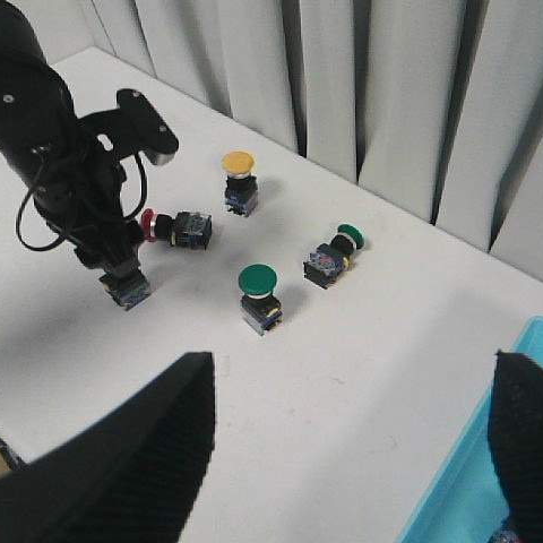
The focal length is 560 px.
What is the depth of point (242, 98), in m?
0.799
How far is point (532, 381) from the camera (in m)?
0.099
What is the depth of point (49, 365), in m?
0.562
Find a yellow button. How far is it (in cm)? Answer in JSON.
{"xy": [236, 163], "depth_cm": 66.3}
